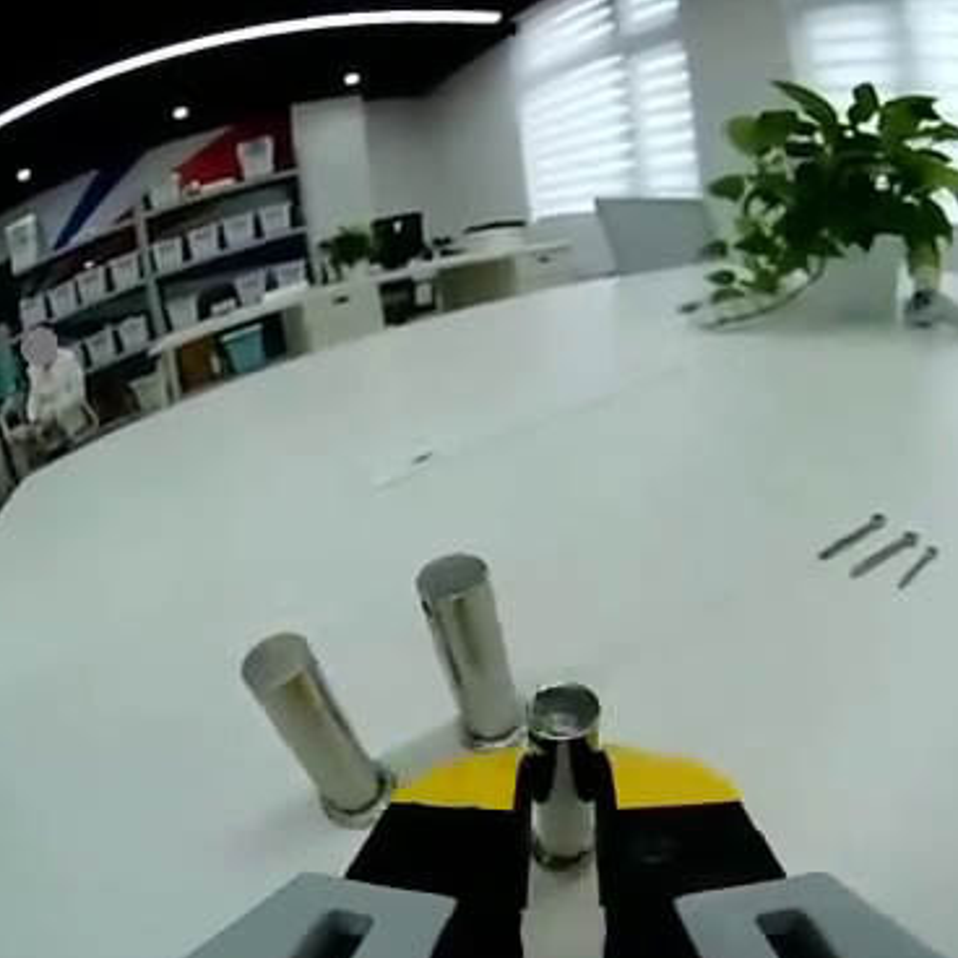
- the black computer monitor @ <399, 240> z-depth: 121.9 inches
